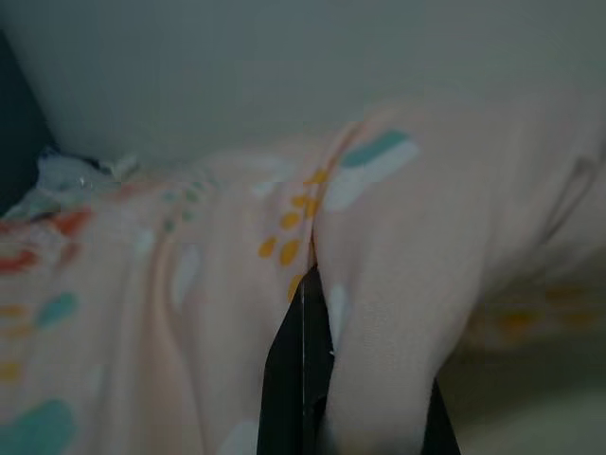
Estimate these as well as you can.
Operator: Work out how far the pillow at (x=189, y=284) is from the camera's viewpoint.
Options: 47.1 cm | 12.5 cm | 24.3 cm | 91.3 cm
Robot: 12.5 cm
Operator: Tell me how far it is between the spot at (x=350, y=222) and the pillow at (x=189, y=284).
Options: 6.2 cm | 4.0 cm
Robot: 6.2 cm
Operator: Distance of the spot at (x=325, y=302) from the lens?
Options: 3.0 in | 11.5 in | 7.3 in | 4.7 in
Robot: 3.0 in
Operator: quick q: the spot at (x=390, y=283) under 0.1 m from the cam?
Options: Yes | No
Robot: Yes
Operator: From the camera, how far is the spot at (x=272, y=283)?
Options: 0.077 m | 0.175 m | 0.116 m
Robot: 0.116 m
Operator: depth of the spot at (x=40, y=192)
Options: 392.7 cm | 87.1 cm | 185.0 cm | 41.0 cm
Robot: 87.1 cm
